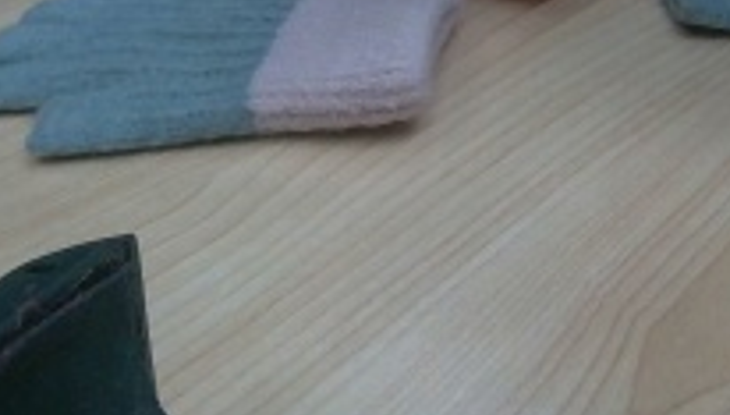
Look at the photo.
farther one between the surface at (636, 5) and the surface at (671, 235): The surface at (636, 5).
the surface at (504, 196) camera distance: 0.20 m.
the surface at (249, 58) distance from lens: 0.25 m.
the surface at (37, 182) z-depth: 0.23 m.
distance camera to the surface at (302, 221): 0.20 m.
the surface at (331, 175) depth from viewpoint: 0.22 m.
